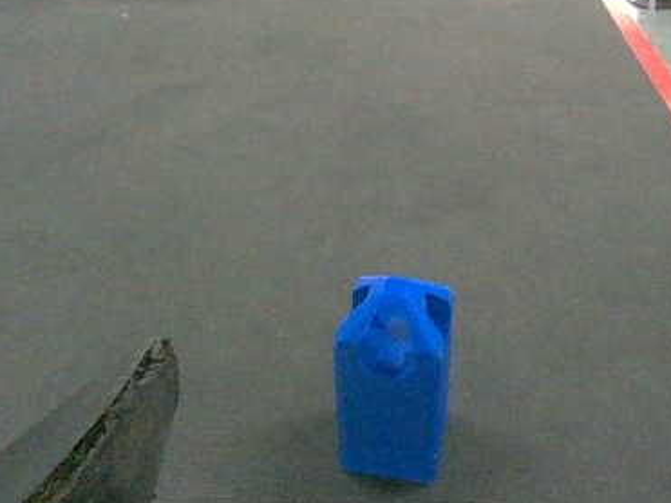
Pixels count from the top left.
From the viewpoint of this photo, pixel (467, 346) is 41.5 centimeters away.
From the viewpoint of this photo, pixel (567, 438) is 35.5 centimeters away.
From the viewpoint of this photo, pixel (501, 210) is 54.4 centimeters away.
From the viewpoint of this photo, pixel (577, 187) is 57.3 centimeters away.
